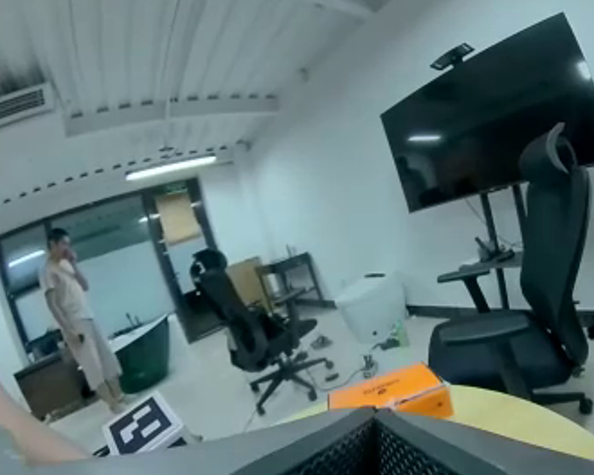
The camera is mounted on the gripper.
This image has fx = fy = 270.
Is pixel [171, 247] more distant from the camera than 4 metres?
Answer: yes
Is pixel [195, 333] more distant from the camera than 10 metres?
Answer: no
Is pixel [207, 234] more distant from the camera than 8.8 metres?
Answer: no
